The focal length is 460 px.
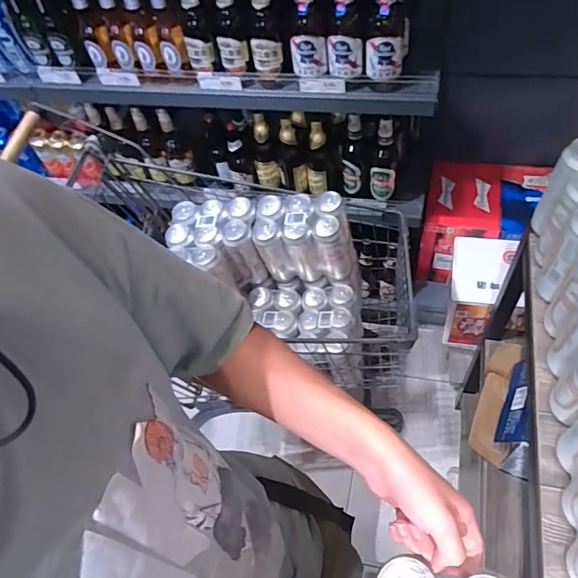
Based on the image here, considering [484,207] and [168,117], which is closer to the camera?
[168,117]

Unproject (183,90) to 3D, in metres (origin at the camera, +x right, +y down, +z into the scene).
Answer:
(-0.243, -0.462, 1.143)

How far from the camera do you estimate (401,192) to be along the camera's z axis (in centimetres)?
145.0

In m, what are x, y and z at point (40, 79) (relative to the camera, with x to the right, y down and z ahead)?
(-0.611, -0.515, 1.239)

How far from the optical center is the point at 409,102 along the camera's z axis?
1.018 meters

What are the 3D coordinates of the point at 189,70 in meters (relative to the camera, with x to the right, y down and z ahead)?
(-0.223, -0.495, 1.113)

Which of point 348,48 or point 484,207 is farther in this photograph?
point 484,207

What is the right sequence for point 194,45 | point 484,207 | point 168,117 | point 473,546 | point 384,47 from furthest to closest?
point 484,207 > point 168,117 > point 194,45 > point 384,47 > point 473,546

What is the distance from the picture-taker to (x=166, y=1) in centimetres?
104.6

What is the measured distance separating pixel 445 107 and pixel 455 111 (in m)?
0.038

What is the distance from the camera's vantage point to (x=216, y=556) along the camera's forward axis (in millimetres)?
329

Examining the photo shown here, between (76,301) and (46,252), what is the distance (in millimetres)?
29

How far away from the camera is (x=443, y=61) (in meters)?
1.405

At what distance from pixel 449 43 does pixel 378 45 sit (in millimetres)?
528

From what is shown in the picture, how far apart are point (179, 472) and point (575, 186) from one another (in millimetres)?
629

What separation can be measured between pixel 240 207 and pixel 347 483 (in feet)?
2.960

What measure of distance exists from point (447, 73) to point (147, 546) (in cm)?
154.7

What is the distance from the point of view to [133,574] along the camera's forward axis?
24.8 cm

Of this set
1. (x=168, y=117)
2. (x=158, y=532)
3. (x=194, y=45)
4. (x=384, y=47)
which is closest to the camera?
(x=158, y=532)

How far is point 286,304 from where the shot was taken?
111.1 centimetres

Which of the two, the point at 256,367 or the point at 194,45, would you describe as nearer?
the point at 256,367

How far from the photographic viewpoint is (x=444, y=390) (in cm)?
153.5

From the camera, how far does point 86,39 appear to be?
45.15 inches
